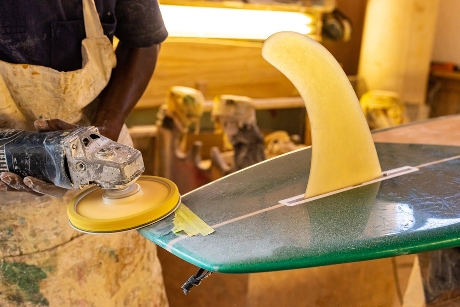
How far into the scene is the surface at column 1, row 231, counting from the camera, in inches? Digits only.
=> 39
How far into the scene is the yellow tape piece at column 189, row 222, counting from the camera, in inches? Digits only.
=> 38
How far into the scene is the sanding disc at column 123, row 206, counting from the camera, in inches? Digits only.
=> 38
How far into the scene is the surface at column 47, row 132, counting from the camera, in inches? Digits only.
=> 36
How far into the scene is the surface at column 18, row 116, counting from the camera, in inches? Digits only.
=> 40
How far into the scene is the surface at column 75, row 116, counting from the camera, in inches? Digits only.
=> 42
